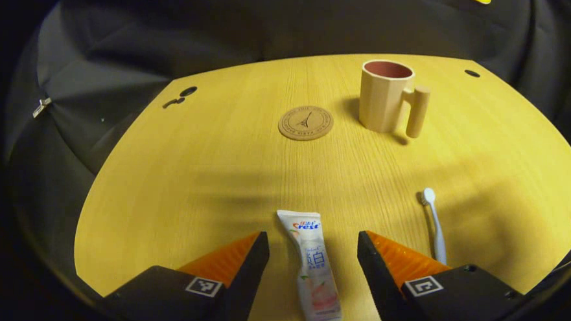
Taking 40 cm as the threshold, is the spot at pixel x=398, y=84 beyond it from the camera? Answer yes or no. no
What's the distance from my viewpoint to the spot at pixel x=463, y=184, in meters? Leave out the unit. 0.197
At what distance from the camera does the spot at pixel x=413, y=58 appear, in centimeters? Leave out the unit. 45.4
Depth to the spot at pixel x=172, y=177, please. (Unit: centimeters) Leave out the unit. 30.4
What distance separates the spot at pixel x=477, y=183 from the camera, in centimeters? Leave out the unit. 18.9
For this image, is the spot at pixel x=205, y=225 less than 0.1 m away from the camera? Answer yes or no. no
